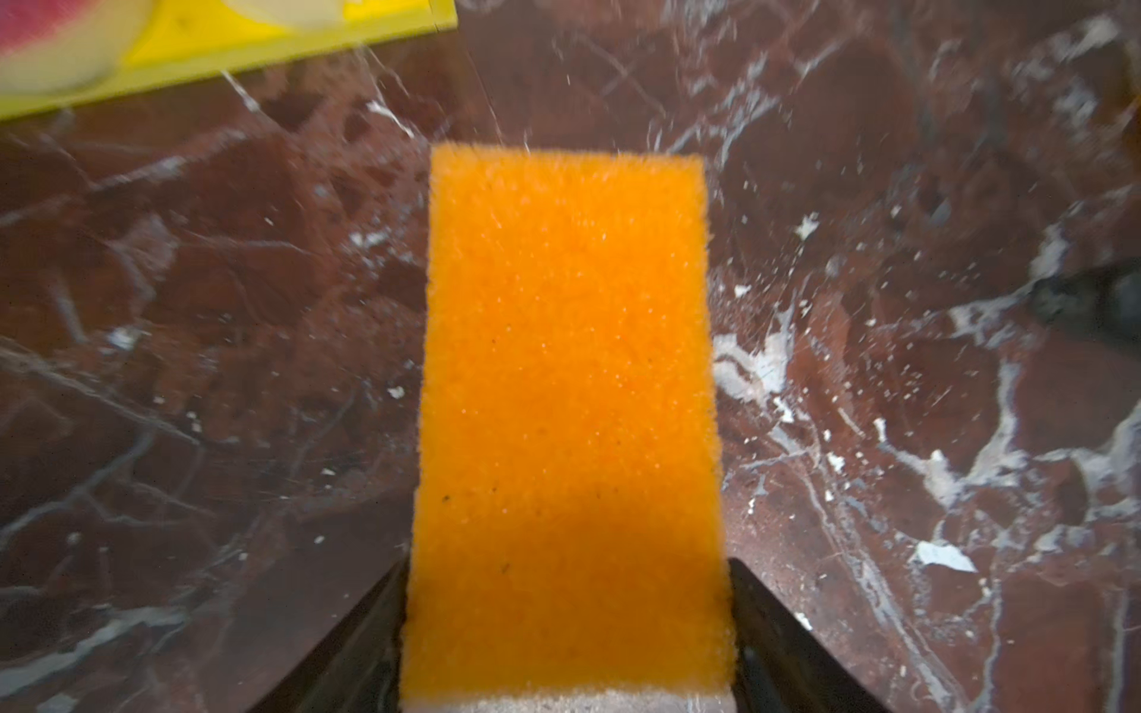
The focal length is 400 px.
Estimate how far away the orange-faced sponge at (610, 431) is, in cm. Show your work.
True size ≈ 6.6 cm
Edge pixels: (420, 423), (717, 437)
Size in the image = √((717 − 420)² + (437 − 423)²) = 297 px
Distance from the camera = focal length × true size / size in the image = 400 × 6.6 / 297 = 8.9 cm
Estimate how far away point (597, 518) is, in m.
0.085
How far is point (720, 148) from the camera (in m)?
0.214
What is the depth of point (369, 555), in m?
0.170
